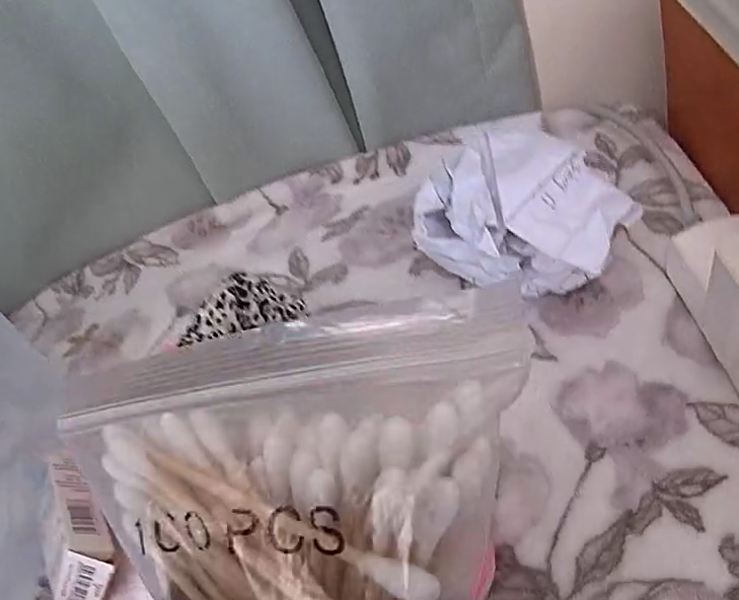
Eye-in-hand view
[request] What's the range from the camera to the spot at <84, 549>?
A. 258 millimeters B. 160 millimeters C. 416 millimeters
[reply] A.
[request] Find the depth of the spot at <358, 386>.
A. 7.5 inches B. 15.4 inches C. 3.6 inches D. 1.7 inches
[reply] C.
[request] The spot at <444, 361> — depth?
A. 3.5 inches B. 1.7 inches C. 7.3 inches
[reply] A.
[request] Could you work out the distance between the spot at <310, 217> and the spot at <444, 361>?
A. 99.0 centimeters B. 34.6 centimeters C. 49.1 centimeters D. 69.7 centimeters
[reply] B.
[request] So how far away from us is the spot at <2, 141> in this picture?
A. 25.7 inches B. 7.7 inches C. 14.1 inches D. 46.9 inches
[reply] C.
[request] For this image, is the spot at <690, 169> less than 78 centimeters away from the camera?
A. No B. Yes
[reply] B.
